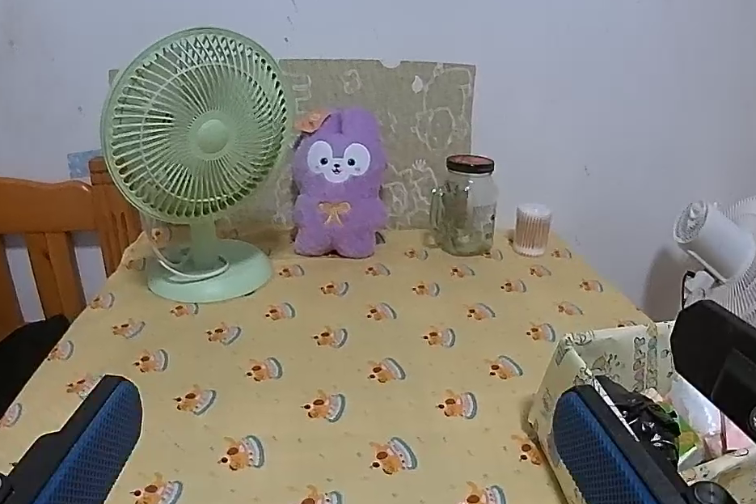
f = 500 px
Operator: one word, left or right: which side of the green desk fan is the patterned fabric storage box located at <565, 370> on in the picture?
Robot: Right.
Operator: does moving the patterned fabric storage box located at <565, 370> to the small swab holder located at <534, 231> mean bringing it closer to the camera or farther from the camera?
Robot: Farther.
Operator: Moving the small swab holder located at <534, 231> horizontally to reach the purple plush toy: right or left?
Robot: Left.
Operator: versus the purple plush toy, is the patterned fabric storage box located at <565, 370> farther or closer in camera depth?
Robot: Closer.
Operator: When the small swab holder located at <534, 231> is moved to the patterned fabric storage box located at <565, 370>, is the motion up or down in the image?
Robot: Down.
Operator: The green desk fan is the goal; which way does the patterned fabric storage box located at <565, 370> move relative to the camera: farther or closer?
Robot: Farther.
